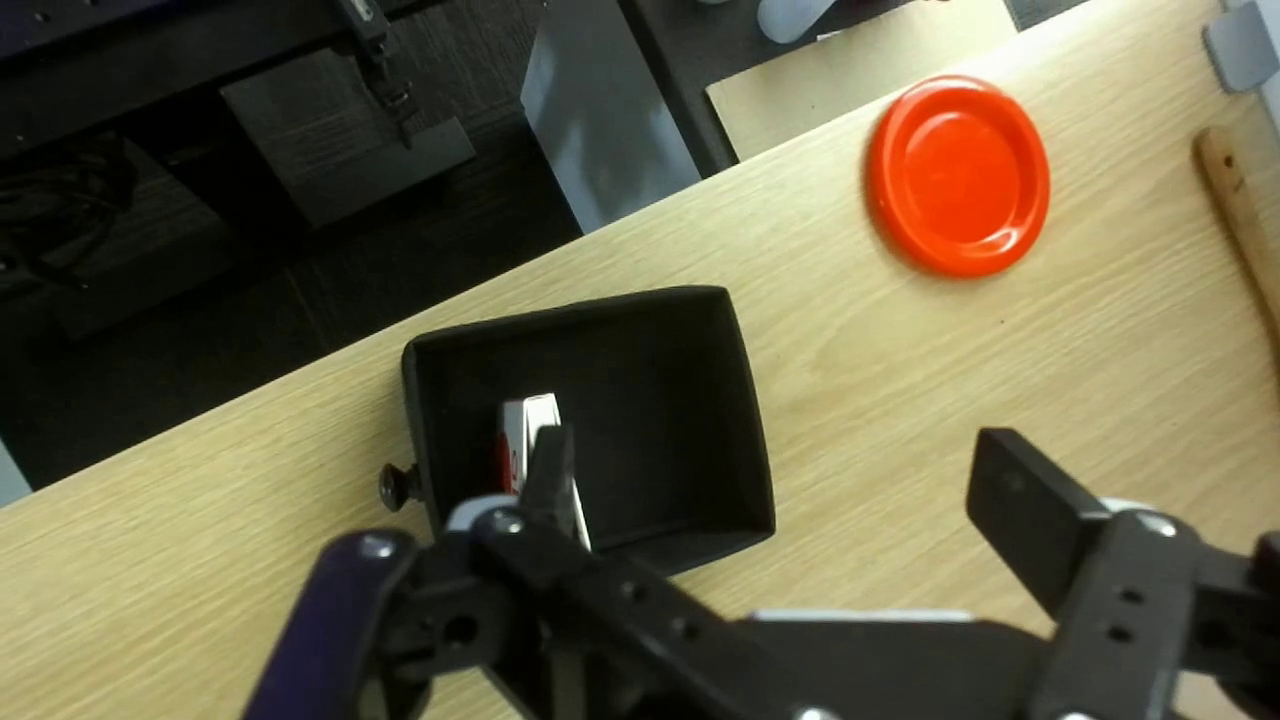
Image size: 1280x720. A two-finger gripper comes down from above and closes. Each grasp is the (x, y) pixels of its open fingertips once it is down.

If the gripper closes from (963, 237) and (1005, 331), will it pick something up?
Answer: No

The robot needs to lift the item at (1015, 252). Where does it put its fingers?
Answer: [[911, 66], [940, 140]]

